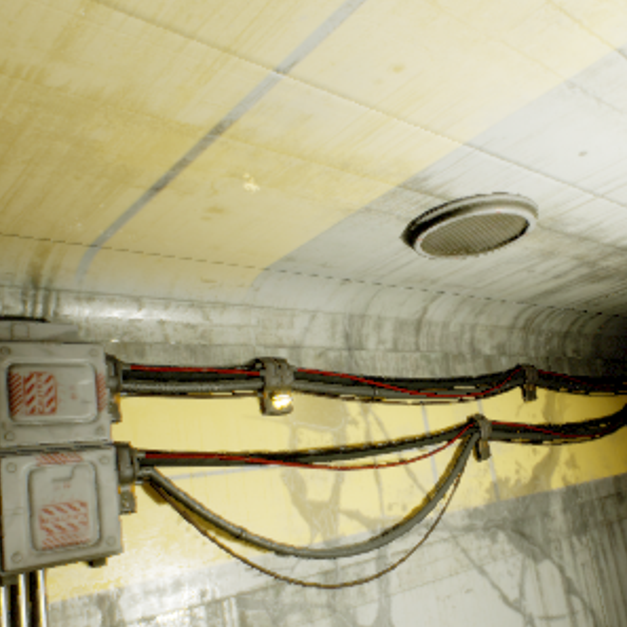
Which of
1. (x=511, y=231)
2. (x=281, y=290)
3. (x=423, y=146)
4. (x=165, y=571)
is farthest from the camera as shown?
(x=281, y=290)

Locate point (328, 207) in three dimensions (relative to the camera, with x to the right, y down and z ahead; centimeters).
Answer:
(11, -56, 375)

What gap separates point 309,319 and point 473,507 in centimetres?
219

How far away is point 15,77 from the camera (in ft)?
8.27

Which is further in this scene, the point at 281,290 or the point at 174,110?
the point at 281,290

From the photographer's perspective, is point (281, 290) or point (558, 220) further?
point (281, 290)

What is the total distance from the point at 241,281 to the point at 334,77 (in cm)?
213

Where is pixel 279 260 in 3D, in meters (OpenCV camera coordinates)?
(-0.18, -0.32, 4.42)

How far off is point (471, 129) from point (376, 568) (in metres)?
3.20

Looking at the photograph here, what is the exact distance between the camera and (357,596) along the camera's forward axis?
15.2 feet

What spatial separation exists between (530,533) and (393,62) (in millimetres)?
4785

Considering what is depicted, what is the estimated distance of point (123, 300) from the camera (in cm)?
425

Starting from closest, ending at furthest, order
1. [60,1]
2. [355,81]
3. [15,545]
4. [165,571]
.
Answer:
[60,1], [355,81], [15,545], [165,571]

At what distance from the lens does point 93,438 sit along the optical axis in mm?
3782

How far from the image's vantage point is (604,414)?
24.0ft

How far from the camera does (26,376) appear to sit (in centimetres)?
370

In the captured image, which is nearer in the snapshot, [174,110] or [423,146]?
[174,110]

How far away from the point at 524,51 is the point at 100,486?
2.93 metres

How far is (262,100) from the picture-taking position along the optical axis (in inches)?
108

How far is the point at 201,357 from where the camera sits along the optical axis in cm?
452

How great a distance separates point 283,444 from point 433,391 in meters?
1.55

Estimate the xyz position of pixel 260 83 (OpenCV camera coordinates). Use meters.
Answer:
(-0.17, -0.85, 2.65)

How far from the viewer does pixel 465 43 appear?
8.22 ft
